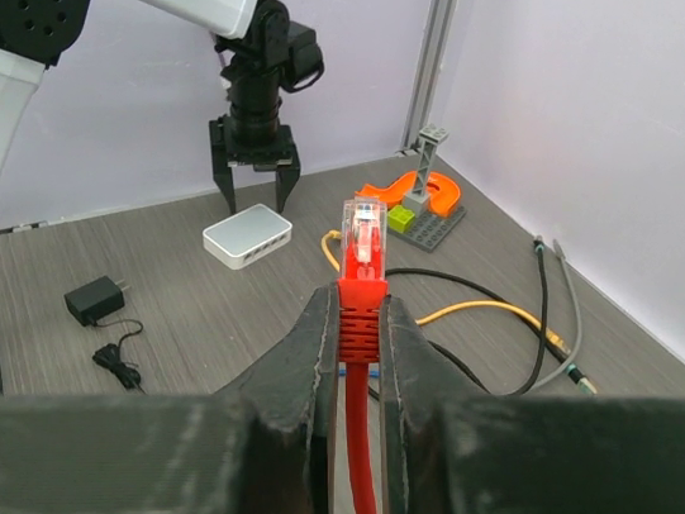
A string stretched from the spot at <196, 214> to the spot at <57, 355> would measure 10.5 inches.
The nearer to the camera, of the spot at <591, 44> and the spot at <57, 355>, is the spot at <57, 355>.
The distance from the camera to the spot at <80, 217> comes out to 31.8 inches.
The z-distance from the camera to the spot at <405, 224> is 30.6 inches.
The spot at <542, 303> and the spot at <405, 224> sit about 8.5 inches from each other.
The spot at <542, 303> lies at roughly 27.8 inches from the camera.
